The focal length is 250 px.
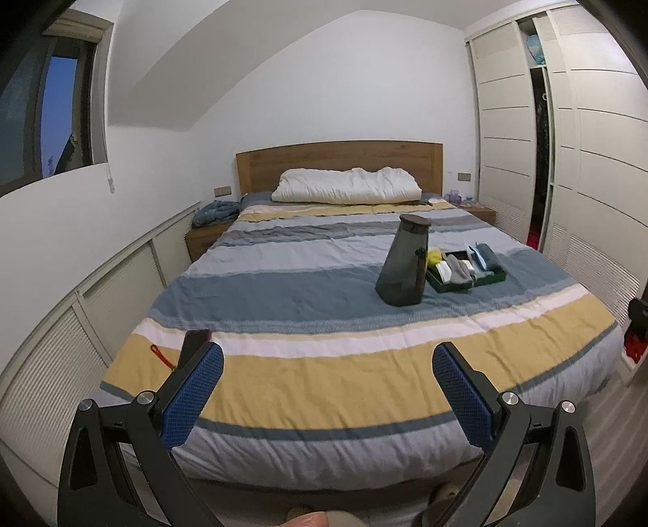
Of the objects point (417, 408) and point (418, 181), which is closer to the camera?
point (417, 408)

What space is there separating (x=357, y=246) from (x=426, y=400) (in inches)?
28.35

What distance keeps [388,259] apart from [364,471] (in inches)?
19.46

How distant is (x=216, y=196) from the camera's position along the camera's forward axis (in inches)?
78.53

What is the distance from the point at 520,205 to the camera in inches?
61.00

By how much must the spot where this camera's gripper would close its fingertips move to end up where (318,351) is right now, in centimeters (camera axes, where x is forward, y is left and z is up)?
(38.7, 1.6, -12.2)

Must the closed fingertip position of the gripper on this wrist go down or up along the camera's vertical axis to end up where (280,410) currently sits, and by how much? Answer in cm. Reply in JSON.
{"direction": "down", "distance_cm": 19.5}

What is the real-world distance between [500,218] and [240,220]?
212.9 centimetres

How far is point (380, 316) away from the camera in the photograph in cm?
60.9

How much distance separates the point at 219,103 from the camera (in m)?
1.631

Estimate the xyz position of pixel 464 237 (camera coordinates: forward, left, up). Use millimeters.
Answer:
(1058, -656, 188)

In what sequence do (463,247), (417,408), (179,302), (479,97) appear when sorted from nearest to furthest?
(417,408) → (179,302) → (463,247) → (479,97)

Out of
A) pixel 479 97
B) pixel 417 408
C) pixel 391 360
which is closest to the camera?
pixel 417 408

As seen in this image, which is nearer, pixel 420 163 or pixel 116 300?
pixel 116 300

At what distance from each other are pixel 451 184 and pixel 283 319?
2142mm

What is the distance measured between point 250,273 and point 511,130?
223.4cm

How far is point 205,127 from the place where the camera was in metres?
1.713

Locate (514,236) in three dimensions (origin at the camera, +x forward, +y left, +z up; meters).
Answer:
(1.681, -1.600, 0.340)

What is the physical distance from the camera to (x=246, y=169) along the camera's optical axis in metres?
1.895

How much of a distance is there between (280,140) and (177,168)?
0.868m

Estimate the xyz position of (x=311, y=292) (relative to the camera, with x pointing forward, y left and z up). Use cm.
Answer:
(72.6, 4.2, -4.5)

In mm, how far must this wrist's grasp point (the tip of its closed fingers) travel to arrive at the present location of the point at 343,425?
317

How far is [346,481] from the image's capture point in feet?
1.132

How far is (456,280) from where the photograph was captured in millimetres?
675

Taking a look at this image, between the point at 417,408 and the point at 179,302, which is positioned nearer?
the point at 417,408

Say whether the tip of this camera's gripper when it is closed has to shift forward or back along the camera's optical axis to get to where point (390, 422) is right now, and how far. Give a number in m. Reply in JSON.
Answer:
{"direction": "forward", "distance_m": 0.228}

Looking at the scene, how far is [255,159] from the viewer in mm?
1867
